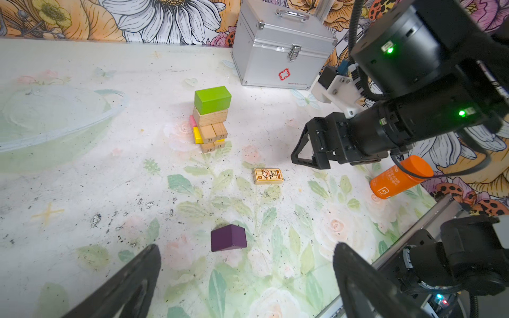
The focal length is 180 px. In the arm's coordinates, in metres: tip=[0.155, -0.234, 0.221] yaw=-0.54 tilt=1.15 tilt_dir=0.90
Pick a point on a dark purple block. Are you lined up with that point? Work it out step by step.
Dark purple block: at (228, 236)
Going straight down, the gripper lands at: (205, 287)
Error right in the picture ≈ 0.024 m
Error up in the picture ≈ 0.059 m
Picture right, in the arm's axes = (cos(yaw), sin(yaw)) = (cos(-0.54), sin(-0.54)) = (0.858, -0.514)
Picture up, in the arm's axes = (-sin(yaw), cos(yaw)) = (0.514, 0.858)
Move = error right × picture right + error up × picture up = 0.024 × (0.858, -0.514) + 0.059 × (0.514, 0.858) = (0.051, 0.038) m
New position = tip + move = (0.155, -0.234) + (0.051, 0.038) = (0.206, -0.196) m
Length of the move = √(0.051² + 0.038²) = 0.064 m
Lined up (within 0.02 m)? 0.064 ≥ 0.02, so no
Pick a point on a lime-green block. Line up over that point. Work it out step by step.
Lime-green block: at (213, 100)
Going straight down, the gripper lands at: (205, 287)
Error right in the picture ≈ -0.031 m, ignoring height (the point only appears right of the landing spot because of the viewpoint)
Error up in the picture ≈ 0.248 m
Picture right, in the arm's axes = (cos(yaw), sin(yaw)) = (cos(-0.54), sin(-0.54)) = (0.858, -0.514)
Picture up, in the arm's axes = (-sin(yaw), cos(yaw)) = (0.514, 0.858)
Move = error right × picture right + error up × picture up = -0.031 × (0.858, -0.514) + 0.248 × (0.514, 0.858) = (0.101, 0.229) m
New position = tip + move = (0.155, -0.234) + (0.101, 0.229) = (0.256, -0.005) m
Length of the move = √(0.101² + 0.229²) = 0.250 m
Lined up before the move (within 0.02 m)? 0.250 ≥ 0.02, so no
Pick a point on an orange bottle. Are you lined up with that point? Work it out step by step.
Orange bottle: at (393, 181)
Going straight down, the gripper lands at: (205, 287)
Error right in the picture ≈ 0.381 m
Error up in the picture ≈ 0.179 m
Picture right, in the arm's axes = (cos(yaw), sin(yaw)) = (cos(-0.54), sin(-0.54)) = (0.858, -0.514)
Picture up, in the arm's axes = (-sin(yaw), cos(yaw)) = (0.514, 0.858)
Move = error right × picture right + error up × picture up = 0.381 × (0.858, -0.514) + 0.179 × (0.514, 0.858) = (0.419, -0.042) m
New position = tip + move = (0.155, -0.234) + (0.419, -0.042) = (0.574, -0.276) m
Length of the move = √(0.419² + (-0.042)²) = 0.421 m
Lined up (within 0.02 m)? 0.421 ≥ 0.02, so no
